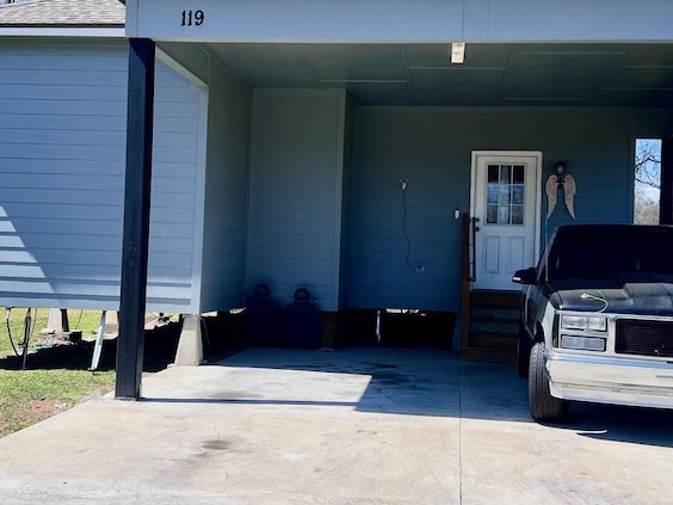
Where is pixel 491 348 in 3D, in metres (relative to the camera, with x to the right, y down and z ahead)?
(1.96, 1.21, 10.49)

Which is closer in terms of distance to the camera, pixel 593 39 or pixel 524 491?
pixel 524 491

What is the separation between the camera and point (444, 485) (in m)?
5.02

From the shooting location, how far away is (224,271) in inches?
404

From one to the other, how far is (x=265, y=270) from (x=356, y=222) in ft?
5.51

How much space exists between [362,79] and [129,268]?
4670mm

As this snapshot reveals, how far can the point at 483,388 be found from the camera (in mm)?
8480

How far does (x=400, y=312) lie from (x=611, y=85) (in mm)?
4417

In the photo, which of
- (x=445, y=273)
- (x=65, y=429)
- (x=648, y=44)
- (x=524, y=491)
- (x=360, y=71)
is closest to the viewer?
(x=524, y=491)

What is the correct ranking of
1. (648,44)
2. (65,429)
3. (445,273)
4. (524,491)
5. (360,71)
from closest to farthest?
1. (524,491)
2. (65,429)
3. (648,44)
4. (360,71)
5. (445,273)

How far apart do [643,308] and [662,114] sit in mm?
6653

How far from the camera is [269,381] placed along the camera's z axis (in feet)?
27.8

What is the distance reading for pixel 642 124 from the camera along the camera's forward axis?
38.9ft

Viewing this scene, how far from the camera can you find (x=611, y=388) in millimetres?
6060

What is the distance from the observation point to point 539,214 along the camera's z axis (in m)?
11.9

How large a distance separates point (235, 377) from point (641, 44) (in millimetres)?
5320

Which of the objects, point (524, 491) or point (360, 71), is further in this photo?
point (360, 71)

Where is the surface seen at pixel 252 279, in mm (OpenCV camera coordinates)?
(-1164, 378, 11382)

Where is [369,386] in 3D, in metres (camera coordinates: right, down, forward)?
(0.34, 1.37, 8.49)

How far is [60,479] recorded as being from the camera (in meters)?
4.91

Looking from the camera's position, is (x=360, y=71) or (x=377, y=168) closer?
(x=360, y=71)

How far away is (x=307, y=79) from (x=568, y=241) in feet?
14.5

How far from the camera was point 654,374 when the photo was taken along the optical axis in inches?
234
